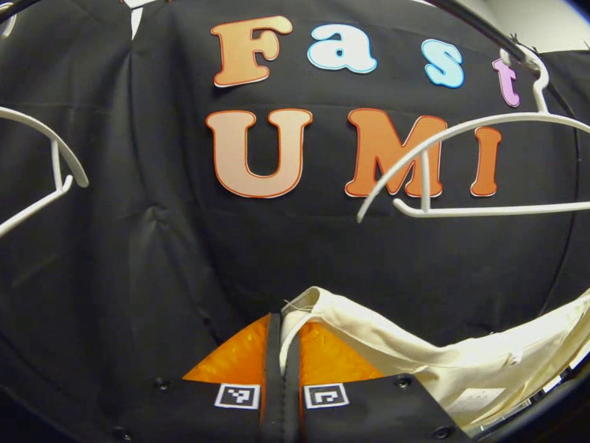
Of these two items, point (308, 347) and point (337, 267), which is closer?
point (308, 347)

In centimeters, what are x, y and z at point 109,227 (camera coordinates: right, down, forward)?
(-51.6, 3.2, 57.0)

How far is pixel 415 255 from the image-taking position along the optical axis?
2.684ft

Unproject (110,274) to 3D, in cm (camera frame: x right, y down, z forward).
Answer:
(-51.1, 18.5, 55.7)

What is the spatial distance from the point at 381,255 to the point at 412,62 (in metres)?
0.764

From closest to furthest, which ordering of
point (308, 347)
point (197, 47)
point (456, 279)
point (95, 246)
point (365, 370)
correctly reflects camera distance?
point (365, 370)
point (308, 347)
point (95, 246)
point (197, 47)
point (456, 279)

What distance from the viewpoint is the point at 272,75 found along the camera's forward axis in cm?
65.2

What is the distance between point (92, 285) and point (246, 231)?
1.739 feet

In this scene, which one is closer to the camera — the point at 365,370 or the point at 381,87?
the point at 365,370

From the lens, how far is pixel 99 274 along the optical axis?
52.3 cm

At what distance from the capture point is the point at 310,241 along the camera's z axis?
2.731ft

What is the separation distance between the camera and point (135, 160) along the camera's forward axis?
0.663m

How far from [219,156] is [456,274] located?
1.000m

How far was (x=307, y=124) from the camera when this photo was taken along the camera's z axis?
2.289 feet

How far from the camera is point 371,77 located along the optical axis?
0.651 meters

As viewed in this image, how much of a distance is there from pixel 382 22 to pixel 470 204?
0.809 m

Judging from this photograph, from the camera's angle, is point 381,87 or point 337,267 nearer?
point 381,87

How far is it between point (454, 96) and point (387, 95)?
269mm

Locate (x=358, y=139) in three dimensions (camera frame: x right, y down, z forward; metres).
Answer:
(0.193, -0.274, 0.706)

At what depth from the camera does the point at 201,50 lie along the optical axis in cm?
61.3

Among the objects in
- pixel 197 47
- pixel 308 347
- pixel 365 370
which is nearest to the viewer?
pixel 365 370

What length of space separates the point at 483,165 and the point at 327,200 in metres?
0.608

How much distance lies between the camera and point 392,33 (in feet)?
1.959
